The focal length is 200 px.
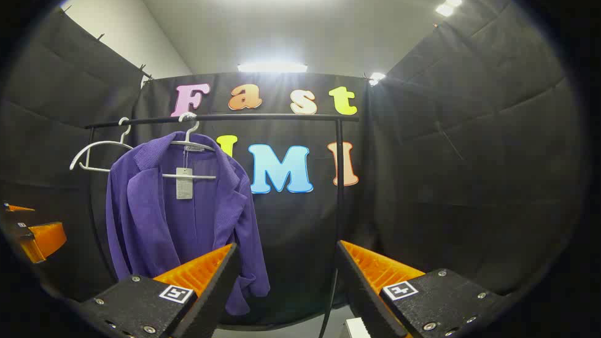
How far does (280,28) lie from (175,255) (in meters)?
2.791

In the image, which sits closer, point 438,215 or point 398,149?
point 438,215

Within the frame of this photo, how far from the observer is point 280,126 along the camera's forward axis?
114.8 cm

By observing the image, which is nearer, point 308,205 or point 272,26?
point 308,205

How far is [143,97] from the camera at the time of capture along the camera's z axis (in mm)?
1044

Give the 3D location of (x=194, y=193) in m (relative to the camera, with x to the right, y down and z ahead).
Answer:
(-0.284, 0.080, 0.476)

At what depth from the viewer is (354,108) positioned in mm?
1241

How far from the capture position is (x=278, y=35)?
6.837 ft

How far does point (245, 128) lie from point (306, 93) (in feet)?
1.642

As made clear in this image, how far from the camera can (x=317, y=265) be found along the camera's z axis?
1040 millimetres

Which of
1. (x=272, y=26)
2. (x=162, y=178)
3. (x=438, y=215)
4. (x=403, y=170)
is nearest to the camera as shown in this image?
(x=162, y=178)

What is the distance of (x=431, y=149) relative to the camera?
72.8cm

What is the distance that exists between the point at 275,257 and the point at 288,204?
14.38 inches

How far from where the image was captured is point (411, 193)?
0.828 metres

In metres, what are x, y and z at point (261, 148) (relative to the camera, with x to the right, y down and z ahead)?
(-0.223, -0.134, 1.097)

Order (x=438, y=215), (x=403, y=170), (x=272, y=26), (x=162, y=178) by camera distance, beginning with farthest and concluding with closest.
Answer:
(x=272, y=26)
(x=403, y=170)
(x=438, y=215)
(x=162, y=178)

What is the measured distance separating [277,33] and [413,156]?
2461mm

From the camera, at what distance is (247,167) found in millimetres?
1065

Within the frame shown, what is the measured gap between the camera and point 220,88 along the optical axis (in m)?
1.171

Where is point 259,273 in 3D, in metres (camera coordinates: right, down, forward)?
(-0.131, 0.412, 0.582)

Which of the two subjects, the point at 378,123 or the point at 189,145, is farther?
the point at 378,123

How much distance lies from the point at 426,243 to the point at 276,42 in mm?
2978

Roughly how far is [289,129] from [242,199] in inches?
29.24
